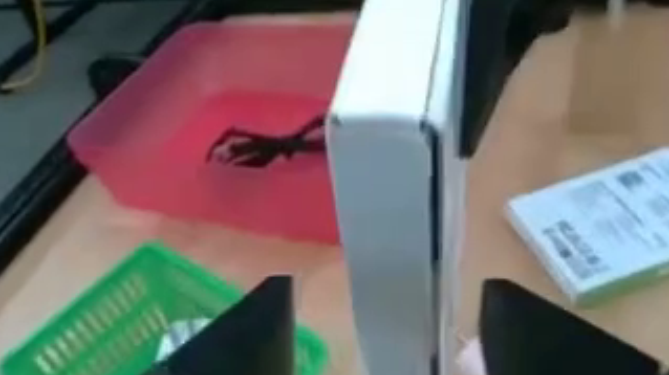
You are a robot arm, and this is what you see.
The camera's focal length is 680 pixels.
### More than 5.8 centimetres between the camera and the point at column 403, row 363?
Yes.

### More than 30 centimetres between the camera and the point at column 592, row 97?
Yes.

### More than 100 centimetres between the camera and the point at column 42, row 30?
Yes.

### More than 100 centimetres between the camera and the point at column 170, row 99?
No.

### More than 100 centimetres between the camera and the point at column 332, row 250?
No.

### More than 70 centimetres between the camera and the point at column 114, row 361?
No.

